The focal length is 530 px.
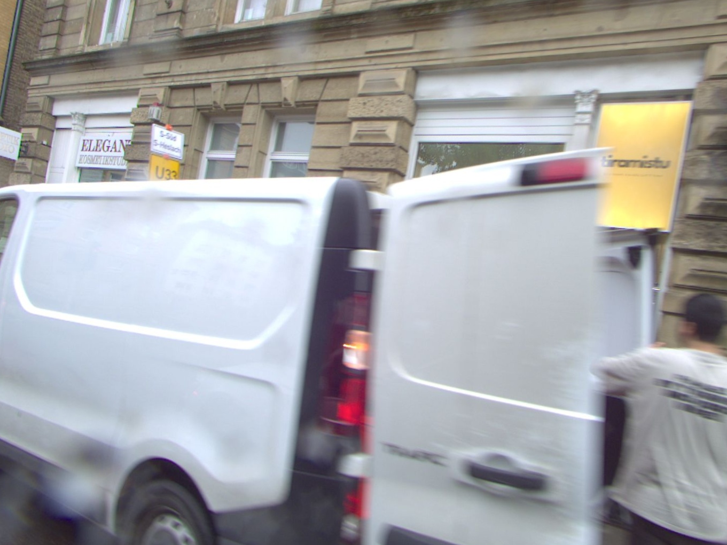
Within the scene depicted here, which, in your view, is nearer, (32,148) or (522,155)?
(522,155)

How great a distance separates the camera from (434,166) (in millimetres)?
1737

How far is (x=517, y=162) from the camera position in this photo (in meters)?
1.59

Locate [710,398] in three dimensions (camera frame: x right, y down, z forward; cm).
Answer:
(139, 49, 200)

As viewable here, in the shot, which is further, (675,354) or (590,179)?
(675,354)

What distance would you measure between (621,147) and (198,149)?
30.9 feet

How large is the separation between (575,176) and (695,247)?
4.38m

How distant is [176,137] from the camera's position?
662 centimetres

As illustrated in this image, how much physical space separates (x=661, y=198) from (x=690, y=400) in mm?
4163

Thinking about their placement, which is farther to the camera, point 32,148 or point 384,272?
point 32,148

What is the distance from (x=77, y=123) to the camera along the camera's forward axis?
1216 cm

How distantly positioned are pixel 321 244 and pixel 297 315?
0.26m

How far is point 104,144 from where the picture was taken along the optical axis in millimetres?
11648

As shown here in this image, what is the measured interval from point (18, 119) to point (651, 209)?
16846 mm

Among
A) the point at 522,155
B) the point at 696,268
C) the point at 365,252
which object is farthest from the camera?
the point at 696,268

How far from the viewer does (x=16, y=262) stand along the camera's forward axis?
3.13m

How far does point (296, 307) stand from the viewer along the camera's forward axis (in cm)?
192

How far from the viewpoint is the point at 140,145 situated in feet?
34.3

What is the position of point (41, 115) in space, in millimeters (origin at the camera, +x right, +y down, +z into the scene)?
(-7273, -3409, 12762)

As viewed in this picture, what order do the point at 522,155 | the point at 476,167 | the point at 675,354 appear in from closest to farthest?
the point at 522,155 < the point at 476,167 < the point at 675,354

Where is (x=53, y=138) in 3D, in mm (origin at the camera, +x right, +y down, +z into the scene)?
(-7141, -2952, 12963)

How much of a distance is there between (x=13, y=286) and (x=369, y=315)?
2.47 metres

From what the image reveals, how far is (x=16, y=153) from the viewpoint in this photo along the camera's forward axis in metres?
12.7
